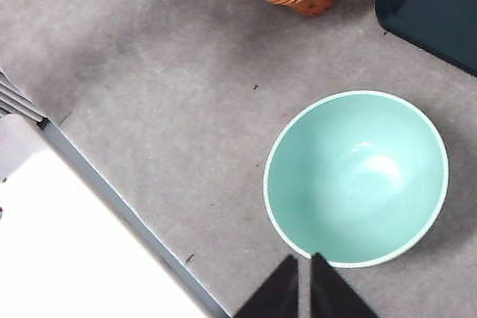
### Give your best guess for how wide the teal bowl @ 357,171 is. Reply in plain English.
Around 0.118 meters, I'd say.

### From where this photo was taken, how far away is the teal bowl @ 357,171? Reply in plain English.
I'd say 0.355 meters.

